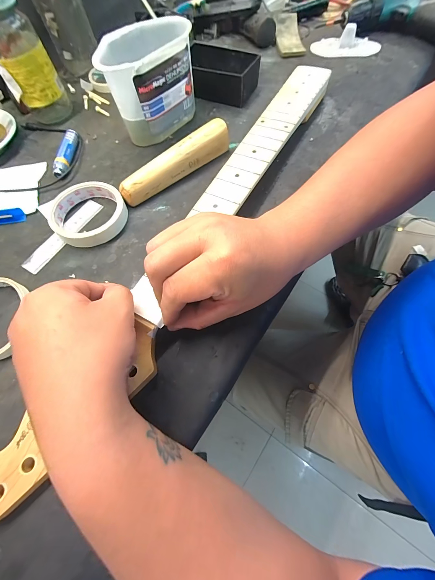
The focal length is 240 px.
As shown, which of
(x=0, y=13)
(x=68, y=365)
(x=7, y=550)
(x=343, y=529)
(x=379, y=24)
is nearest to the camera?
(x=68, y=365)

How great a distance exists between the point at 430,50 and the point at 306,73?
285 millimetres

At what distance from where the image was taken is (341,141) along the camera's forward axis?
0.354 meters

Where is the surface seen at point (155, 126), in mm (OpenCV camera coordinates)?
(-90, -239, 352)

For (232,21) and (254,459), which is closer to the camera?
(232,21)

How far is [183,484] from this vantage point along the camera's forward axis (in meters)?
0.151

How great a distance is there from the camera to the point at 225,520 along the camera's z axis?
0.516ft

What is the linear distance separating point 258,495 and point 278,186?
90.7 centimetres

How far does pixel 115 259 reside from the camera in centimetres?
28.7

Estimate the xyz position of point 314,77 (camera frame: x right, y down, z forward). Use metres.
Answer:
(0.153, -0.333, 0.377)

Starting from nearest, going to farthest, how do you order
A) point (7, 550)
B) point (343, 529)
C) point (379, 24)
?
point (7, 550)
point (379, 24)
point (343, 529)

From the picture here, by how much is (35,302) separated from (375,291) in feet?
1.810

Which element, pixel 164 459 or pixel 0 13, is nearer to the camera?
pixel 164 459

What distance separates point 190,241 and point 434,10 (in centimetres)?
67.9

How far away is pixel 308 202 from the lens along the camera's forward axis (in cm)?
23.1

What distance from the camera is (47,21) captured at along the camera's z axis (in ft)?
1.288

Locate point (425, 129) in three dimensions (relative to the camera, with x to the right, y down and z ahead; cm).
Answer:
(20.1, -15.5, 23.2)

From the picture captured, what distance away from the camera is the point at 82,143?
14.93 inches

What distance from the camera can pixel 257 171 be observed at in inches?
11.68

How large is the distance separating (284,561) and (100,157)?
490 mm

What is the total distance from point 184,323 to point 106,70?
31.0 cm

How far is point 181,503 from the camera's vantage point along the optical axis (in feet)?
0.469

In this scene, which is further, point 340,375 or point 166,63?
point 340,375
